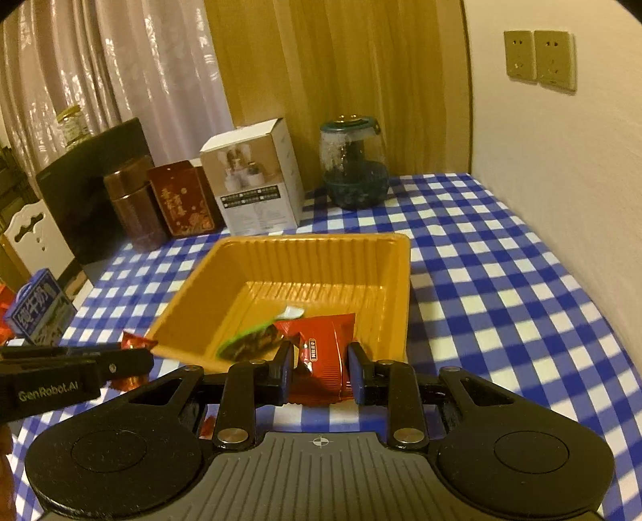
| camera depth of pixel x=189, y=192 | 53.2 centimetres. |
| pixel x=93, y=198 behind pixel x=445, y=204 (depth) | 16.8 centimetres. |
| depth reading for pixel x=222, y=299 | 40.8 centimetres. |
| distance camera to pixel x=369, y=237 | 36.8 centimetres. |
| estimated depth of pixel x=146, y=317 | 42.4 centimetres. |
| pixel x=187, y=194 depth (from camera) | 53.5 centimetres. |
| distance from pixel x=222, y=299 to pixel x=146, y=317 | 14.7 centimetres. |
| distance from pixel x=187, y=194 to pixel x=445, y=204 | 49.7 centimetres. |
